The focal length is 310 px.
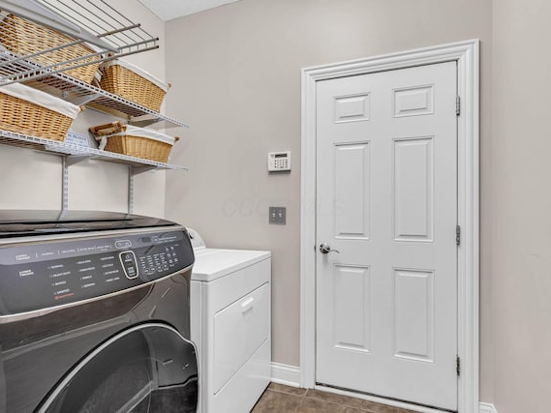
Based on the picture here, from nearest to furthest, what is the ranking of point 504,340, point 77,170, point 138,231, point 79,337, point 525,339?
point 79,337, point 138,231, point 525,339, point 504,340, point 77,170

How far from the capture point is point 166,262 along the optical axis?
106 centimetres

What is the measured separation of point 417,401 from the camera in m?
1.77

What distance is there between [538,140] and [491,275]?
0.81 m

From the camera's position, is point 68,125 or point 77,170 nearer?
point 68,125

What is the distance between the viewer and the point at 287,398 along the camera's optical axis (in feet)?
6.15

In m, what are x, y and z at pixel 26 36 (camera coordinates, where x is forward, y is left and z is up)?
(1.17, 0.91, 0.63)

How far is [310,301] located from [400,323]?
54 cm

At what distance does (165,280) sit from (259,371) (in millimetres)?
1145

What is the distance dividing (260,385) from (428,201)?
4.82 feet

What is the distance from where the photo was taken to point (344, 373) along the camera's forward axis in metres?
1.92

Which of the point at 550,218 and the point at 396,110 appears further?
the point at 396,110

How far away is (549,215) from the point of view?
1.05 metres

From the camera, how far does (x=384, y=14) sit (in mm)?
1849

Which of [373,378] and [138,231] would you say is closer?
[138,231]

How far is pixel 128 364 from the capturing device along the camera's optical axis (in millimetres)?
923

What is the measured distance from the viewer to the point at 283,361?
6.73 feet

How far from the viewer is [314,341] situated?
1979 millimetres

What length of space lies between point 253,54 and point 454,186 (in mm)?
1549

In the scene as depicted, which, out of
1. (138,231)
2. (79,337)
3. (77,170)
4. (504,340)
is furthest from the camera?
(77,170)

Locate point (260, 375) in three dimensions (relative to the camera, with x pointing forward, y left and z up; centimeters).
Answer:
(187, 9, -102)

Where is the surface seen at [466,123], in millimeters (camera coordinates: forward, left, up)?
(1674, -1040, 454)

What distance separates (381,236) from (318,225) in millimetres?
388
